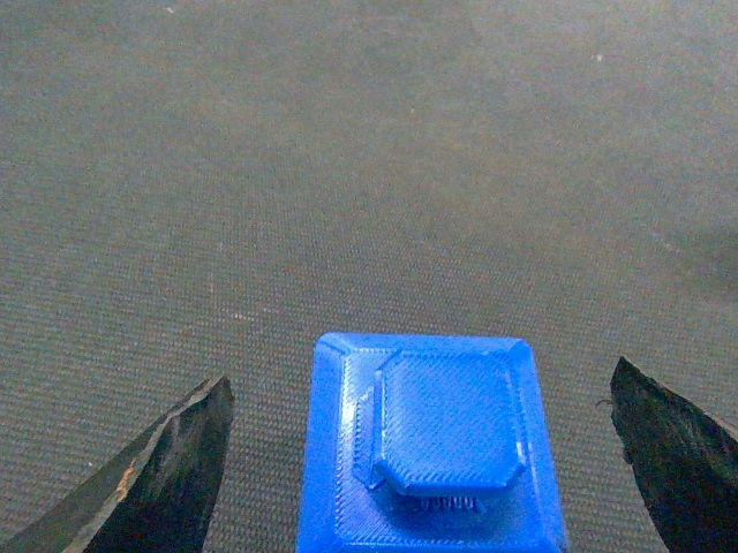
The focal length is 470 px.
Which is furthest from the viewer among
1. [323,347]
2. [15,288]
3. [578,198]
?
[578,198]

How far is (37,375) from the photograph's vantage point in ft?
0.537

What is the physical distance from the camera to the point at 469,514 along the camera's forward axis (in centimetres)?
7.3

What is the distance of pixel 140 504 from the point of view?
69mm

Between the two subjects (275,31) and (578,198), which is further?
(275,31)

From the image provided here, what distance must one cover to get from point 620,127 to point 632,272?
114 mm

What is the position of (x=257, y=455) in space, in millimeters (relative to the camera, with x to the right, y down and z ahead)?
(-40, 54, 151)

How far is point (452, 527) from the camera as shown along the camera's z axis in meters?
0.072

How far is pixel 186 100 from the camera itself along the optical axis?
0.259 meters

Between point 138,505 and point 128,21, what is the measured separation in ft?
1.124

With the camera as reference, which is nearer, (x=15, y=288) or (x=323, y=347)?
(x=323, y=347)

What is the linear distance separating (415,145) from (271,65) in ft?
0.372

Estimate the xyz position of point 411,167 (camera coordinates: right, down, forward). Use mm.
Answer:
(15, -62, 238)

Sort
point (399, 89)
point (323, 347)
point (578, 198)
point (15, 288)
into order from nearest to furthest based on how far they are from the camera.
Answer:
point (323, 347) → point (15, 288) → point (578, 198) → point (399, 89)

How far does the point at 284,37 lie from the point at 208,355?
23.5 centimetres

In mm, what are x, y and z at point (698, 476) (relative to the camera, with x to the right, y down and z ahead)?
(54, 32, 79)

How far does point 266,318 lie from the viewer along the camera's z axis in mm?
182

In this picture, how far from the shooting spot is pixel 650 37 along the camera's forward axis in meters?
0.342

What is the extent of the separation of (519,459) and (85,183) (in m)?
0.230

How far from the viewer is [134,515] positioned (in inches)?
2.68

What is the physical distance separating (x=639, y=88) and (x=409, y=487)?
326 mm

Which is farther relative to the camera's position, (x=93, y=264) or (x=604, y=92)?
(x=604, y=92)

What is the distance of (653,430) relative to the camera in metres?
0.092
